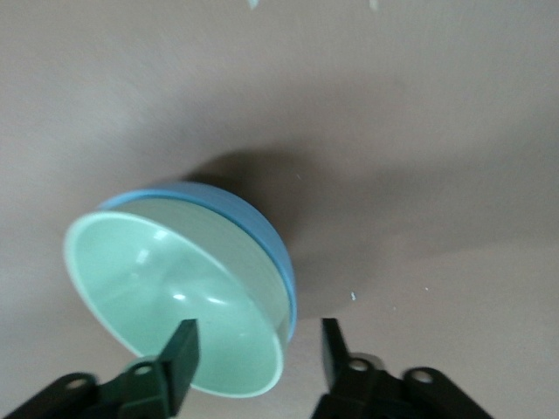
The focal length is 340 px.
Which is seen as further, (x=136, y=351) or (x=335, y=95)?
(x=136, y=351)

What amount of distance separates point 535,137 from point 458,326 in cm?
13.1

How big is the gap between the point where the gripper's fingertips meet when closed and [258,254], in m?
0.04

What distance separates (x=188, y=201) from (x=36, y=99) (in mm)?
149

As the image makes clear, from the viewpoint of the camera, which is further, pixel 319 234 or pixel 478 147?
pixel 319 234

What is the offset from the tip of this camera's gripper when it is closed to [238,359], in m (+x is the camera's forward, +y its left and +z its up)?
(0.047, 0.017, -0.033)

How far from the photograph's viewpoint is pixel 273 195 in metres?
0.22

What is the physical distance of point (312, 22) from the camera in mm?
168

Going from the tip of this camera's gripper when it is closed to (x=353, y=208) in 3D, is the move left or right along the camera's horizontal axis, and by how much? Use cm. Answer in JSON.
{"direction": "right", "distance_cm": 5.5}

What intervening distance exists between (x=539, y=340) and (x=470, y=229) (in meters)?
0.10

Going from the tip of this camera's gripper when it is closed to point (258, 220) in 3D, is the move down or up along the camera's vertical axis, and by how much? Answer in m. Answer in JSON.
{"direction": "up", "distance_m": 0.054}

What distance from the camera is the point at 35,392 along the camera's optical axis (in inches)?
15.35

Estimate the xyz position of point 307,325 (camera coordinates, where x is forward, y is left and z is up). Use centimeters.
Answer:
(25.8, -2.0, -8.7)

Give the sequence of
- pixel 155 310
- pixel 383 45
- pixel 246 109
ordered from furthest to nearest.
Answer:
pixel 155 310, pixel 246 109, pixel 383 45

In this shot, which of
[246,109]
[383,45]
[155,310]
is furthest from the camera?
[155,310]

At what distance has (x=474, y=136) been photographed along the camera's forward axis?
0.17 metres

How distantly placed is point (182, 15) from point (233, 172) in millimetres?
91

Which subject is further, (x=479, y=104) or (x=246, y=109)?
(x=246, y=109)

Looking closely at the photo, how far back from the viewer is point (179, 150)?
218 millimetres

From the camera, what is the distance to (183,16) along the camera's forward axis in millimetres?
180

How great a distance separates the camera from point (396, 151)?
0.19m

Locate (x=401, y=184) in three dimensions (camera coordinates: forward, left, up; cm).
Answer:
(19.6, -6.9, 1.5)

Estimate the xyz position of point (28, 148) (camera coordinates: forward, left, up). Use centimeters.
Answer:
(24.6, 18.6, 4.6)

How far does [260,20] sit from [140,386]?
170mm

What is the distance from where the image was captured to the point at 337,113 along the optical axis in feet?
0.61

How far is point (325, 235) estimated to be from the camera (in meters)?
0.22

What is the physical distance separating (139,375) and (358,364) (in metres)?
0.07
